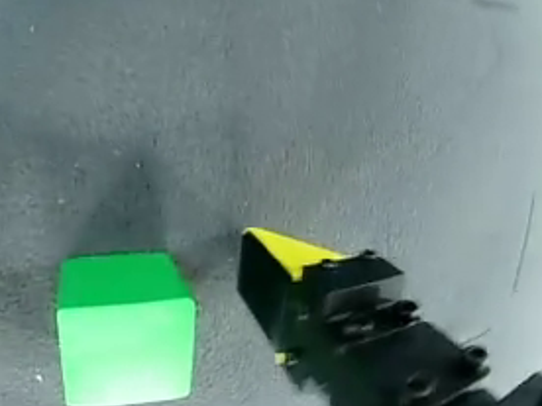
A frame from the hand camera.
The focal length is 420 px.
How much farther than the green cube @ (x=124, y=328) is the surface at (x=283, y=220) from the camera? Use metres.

0.041

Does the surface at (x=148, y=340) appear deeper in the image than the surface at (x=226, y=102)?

nope

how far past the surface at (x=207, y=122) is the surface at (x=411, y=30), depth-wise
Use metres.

0.023

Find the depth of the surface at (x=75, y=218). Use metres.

0.092

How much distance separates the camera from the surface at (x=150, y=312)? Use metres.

0.077

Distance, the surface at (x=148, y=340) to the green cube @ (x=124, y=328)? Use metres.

0.006

